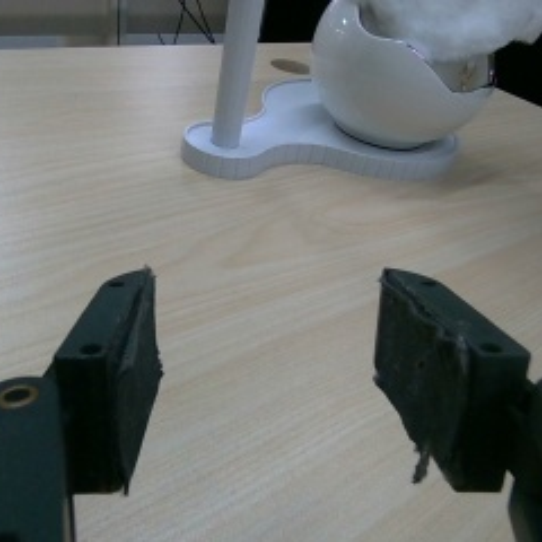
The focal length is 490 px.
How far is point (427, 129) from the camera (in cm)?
34.2
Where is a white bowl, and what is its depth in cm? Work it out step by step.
Location: (398, 100)
Endpoints: (313, 52), (472, 115)
Apparent span = sqrt((472 - 313)**2 + (115 - 52)**2) = 171 px
Physical span ~ 12.0 cm
Distance = focal length * physical span / apparent span = 490 * 12.0 / 171 = 34.4 cm
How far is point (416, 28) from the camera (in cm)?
31.6
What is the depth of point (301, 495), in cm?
16.3
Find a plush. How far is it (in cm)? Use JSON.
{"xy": [455, 28], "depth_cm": 31.8}
